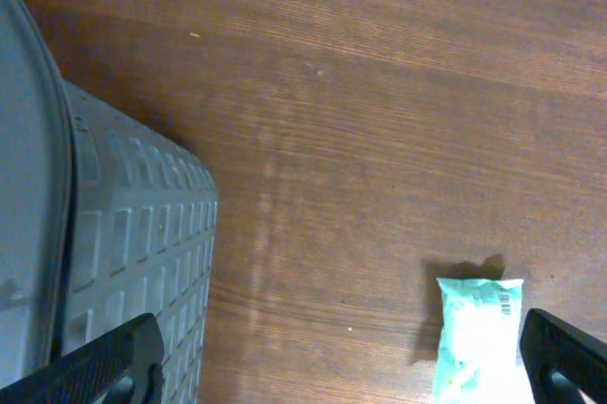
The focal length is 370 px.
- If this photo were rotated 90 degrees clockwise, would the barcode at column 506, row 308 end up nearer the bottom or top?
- Bottom.
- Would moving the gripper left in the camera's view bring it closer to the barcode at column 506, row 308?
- No.
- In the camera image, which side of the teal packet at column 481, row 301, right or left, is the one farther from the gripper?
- Right.
